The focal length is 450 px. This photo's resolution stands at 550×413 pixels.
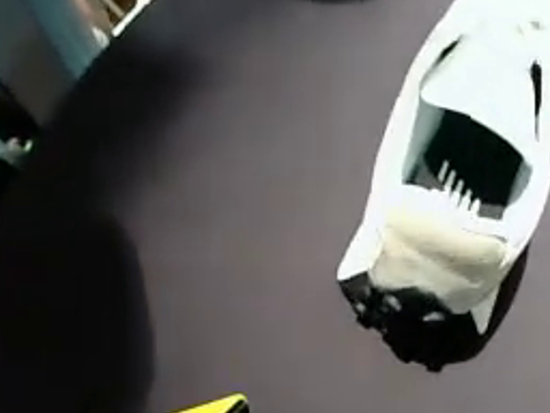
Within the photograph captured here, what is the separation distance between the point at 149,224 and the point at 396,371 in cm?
19.2

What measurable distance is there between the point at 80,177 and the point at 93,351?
0.444 feet

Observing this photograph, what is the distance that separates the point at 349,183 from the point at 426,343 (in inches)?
4.56

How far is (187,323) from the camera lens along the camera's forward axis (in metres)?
0.28

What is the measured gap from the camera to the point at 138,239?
1.019ft

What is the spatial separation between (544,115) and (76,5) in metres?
0.69

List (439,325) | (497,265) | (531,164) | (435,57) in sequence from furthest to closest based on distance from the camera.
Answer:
(439,325) > (435,57) > (531,164) > (497,265)

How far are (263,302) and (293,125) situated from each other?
0.420 feet

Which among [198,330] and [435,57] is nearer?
[435,57]

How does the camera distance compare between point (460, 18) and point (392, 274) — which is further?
point (460, 18)

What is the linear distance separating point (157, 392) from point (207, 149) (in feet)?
0.56

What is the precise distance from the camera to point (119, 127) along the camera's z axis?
14.05 inches

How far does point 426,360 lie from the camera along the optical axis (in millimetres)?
244

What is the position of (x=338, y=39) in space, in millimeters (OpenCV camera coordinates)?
(46, -138, 357)

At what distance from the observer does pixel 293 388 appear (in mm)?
252

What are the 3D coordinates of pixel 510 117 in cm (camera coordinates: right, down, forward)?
(11.2, -4.6, 19.7)

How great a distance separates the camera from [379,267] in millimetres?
192

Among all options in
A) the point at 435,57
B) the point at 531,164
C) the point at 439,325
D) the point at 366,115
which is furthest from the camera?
the point at 366,115

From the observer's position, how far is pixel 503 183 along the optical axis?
0.773 feet

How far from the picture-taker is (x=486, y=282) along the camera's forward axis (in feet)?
0.57

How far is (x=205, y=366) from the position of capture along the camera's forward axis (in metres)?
0.27

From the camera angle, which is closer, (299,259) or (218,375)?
(218,375)

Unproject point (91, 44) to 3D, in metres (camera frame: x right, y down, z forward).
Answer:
(-0.330, -0.271, 0.699)
